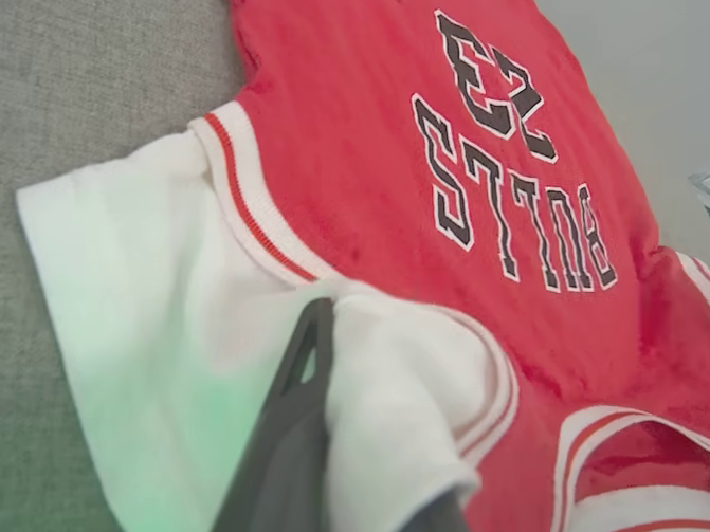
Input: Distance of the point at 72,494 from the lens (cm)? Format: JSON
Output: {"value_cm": 10.9}
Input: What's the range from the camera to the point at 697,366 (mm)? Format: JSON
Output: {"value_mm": 276}
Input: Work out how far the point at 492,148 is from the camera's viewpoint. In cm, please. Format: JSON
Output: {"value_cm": 25.7}
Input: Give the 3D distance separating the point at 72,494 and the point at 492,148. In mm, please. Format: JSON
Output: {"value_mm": 224}
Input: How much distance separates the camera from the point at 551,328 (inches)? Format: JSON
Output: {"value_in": 9.2}
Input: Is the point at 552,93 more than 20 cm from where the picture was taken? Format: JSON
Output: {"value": true}
